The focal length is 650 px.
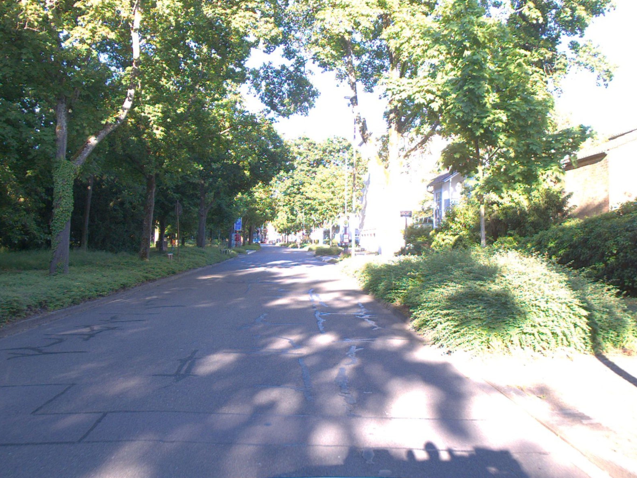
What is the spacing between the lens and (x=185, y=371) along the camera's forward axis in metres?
7.53

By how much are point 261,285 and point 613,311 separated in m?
14.5

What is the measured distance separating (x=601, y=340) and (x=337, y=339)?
3858 mm

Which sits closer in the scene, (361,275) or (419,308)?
(419,308)

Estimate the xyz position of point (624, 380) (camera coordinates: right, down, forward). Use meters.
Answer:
(3.27, 1.44, 7.04)

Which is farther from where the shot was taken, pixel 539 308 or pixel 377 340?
pixel 377 340

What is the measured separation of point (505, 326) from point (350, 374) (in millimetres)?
2375

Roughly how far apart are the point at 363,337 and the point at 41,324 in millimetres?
6165

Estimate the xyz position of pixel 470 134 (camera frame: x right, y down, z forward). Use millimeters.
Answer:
(3110, -2030, 13354)

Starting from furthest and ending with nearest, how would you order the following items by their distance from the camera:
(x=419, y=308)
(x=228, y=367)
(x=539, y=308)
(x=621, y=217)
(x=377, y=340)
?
(x=621, y=217)
(x=419, y=308)
(x=377, y=340)
(x=539, y=308)
(x=228, y=367)

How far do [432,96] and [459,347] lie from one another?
5.45 meters

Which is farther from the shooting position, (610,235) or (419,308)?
(610,235)

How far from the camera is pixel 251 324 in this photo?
12.0 metres

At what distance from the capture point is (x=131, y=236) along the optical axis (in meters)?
46.2

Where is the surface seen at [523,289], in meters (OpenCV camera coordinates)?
(2.93, 0.69, 9.40)

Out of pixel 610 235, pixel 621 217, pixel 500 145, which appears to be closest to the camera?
pixel 500 145

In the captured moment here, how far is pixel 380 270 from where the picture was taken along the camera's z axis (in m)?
18.4

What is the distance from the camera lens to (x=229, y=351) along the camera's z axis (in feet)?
29.5

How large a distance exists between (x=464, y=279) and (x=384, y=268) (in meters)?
7.86

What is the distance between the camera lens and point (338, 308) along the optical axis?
1498 cm

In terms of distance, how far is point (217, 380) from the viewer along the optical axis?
7137 millimetres

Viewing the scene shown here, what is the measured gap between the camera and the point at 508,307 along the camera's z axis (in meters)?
8.93

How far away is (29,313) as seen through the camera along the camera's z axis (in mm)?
12454
